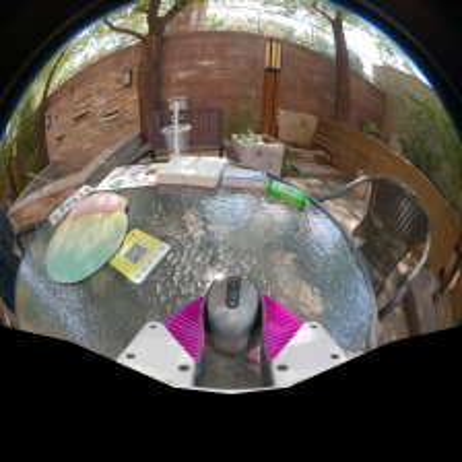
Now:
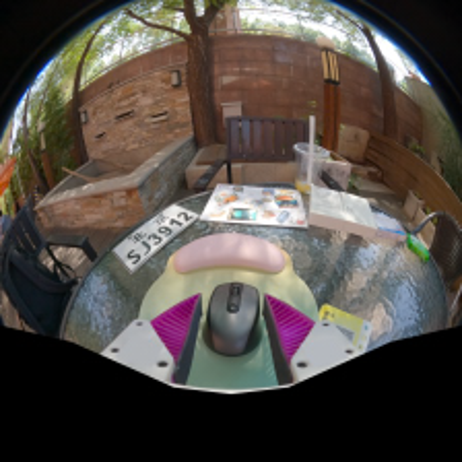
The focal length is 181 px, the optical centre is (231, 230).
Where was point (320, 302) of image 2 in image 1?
[132, 228]
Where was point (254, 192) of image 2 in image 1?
[135, 168]
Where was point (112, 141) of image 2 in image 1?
[69, 142]
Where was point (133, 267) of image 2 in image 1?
[54, 223]
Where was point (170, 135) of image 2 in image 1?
[119, 132]
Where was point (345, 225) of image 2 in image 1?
[184, 178]
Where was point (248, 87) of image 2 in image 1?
[195, 82]
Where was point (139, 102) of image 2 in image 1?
[95, 102]
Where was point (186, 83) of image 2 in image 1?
[137, 82]
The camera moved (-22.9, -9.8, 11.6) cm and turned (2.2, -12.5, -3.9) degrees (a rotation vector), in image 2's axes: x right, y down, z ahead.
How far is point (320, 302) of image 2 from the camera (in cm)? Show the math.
Match in image 1: (132, 228)
Lens distortion: too large to triangulate
Estimated depth ≈ 20.5 cm
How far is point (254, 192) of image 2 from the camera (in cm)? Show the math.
Match in image 1: (135, 168)
Lens distortion: too large to triangulate
Estimated depth ≈ 42.5 cm
